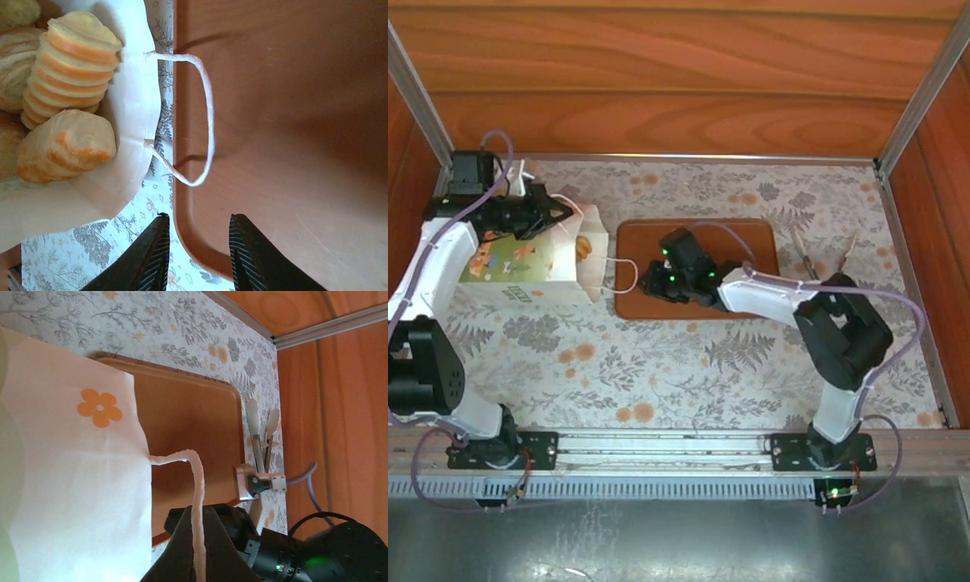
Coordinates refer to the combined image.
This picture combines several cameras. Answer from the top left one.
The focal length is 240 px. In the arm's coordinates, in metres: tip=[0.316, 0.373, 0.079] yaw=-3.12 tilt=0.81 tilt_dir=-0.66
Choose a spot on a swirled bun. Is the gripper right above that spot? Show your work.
Swirled bun: at (63, 145)
Going straight down, the gripper lands at: (265, 199)
Gap right in the image ≈ -0.148 m
Gap up in the image ≈ 0.036 m
Image right, in the arm's axes = (cos(yaw), sin(yaw)) = (cos(-3.12), sin(-3.12)) = (-1.000, -0.022)
Image up, in the arm's axes = (-sin(yaw), cos(yaw)) = (0.022, -1.000)
Move = gap right × image right + gap up × image up = -0.148 × (-1.000, -0.022) + 0.036 × (0.022, -1.000) = (0.149, -0.033) m
Goal = tip + move = (0.316, 0.373) + (0.149, -0.033) = (0.465, 0.340) m
Length of the move = √(0.149² + (-0.033)²) = 0.153 m
Lined up (within 0.02 m)? 0.153 ≥ 0.02, so no
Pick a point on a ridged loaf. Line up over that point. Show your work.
Ridged loaf: at (76, 61)
Going straight down, the gripper lands at: (265, 199)
Gap right in the image ≈ -0.124 m
Gap up in the image ≈ 0.102 m
Image right, in the arm's axes = (cos(yaw), sin(yaw)) = (cos(-3.12), sin(-3.12)) = (-1.000, -0.022)
Image up, in the arm's axes = (-sin(yaw), cos(yaw)) = (0.022, -1.000)
Move = gap right × image right + gap up × image up = -0.124 × (-1.000, -0.022) + 0.102 × (0.022, -1.000) = (0.126, -0.099) m
Goal = tip + move = (0.316, 0.373) + (0.126, -0.099) = (0.442, 0.274) m
Length of the move = √(0.126² + (-0.099)²) = 0.160 m
Lined up to begin with (within 0.02 m)? 0.160 ≥ 0.02, so no
